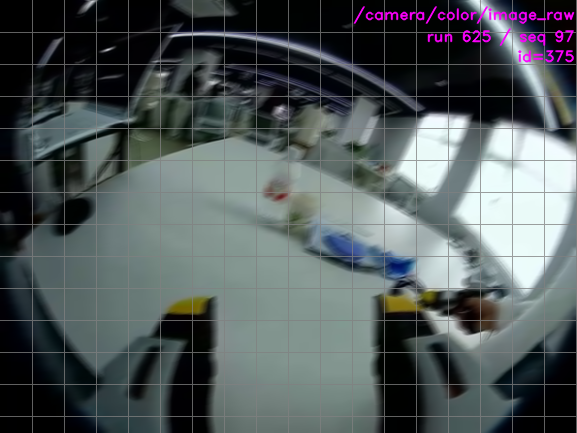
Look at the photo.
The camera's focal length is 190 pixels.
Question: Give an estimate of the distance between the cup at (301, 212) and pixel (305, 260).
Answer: 0.10 m

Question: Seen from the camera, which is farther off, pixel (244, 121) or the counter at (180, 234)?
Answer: Pixel (244, 121)

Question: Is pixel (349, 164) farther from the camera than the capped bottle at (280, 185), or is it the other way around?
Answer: Pixel (349, 164)

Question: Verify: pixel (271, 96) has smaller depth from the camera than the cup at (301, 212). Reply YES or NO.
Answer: NO

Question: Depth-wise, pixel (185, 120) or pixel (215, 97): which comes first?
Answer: Pixel (215, 97)

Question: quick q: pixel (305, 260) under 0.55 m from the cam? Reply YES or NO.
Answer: YES

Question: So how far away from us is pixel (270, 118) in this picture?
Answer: 2.41 m

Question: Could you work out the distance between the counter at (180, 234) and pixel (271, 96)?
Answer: 3.17 m

